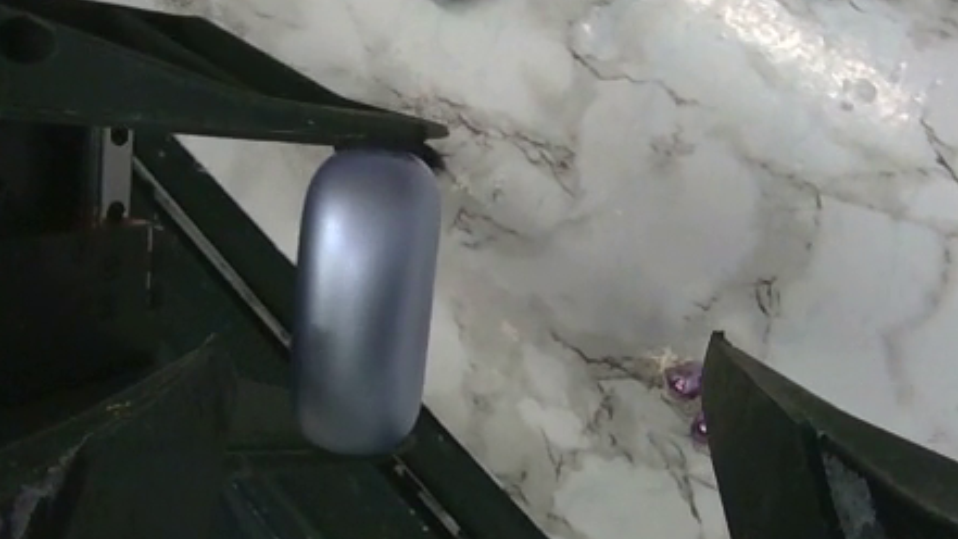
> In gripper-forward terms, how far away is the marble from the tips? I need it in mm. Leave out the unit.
141
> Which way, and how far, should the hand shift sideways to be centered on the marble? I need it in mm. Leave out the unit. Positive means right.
114
